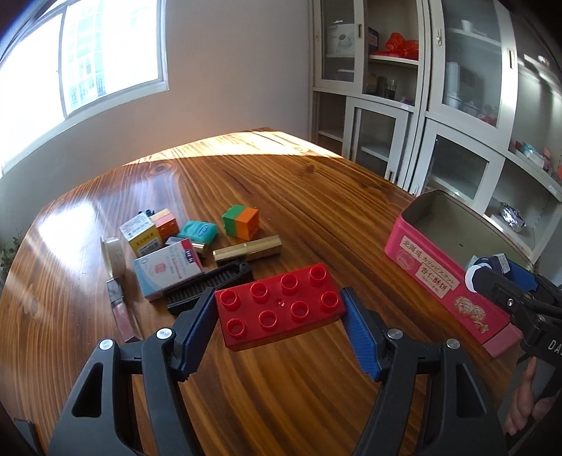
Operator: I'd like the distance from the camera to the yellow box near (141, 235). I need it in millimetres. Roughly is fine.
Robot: 236
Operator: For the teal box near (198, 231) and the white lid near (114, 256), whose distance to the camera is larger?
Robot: teal box
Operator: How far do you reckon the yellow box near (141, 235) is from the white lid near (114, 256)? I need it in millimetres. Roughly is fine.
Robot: 46
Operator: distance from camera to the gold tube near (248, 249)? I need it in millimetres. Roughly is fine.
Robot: 248
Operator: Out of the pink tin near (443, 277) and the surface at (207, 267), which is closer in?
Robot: pink tin near (443, 277)
